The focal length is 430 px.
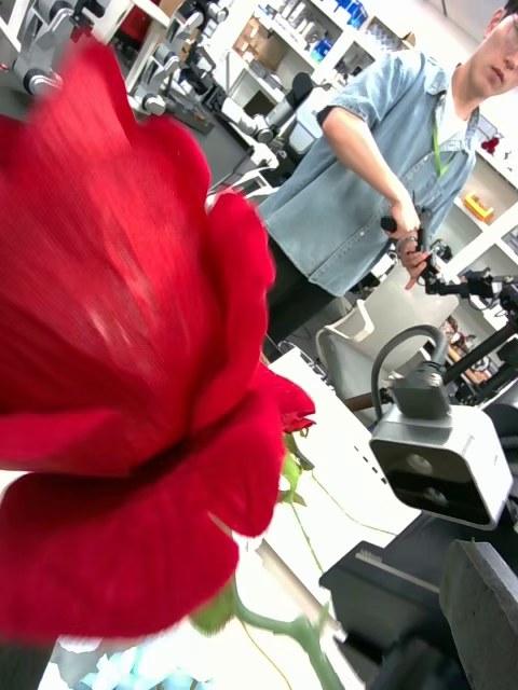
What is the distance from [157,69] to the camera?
3.37 metres

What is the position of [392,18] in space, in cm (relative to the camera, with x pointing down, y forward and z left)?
(-353.5, 451.6, -146.3)

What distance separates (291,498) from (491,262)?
15.430 feet

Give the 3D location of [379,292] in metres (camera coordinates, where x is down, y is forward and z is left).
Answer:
(-0.245, 1.962, -0.568)

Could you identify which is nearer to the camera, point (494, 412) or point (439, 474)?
point (439, 474)

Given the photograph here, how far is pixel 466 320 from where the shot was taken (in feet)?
10.12

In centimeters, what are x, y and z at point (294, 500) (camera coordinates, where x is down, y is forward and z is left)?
(24.1, 65.3, -5.8)

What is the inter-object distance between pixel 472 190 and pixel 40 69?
4.17 metres

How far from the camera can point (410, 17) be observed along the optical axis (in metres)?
4.45

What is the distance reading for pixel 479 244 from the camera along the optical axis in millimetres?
4526

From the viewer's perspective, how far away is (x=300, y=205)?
3.874 feet

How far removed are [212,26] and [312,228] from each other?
113.68 inches

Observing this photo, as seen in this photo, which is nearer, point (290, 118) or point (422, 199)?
point (422, 199)

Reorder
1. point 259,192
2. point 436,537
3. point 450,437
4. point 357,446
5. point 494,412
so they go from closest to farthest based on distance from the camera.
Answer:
point 450,437
point 436,537
point 494,412
point 357,446
point 259,192

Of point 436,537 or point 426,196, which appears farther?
point 426,196

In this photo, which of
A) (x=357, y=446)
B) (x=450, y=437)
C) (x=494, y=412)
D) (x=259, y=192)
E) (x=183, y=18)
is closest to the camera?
(x=450, y=437)

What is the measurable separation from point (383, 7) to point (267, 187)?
13.440 feet

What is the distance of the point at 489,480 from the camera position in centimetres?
15.0

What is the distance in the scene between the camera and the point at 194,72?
5.816 feet

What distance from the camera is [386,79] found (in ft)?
3.23

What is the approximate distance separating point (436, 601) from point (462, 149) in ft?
3.94

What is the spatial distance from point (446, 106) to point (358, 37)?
4656 millimetres

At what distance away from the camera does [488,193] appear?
4.47m
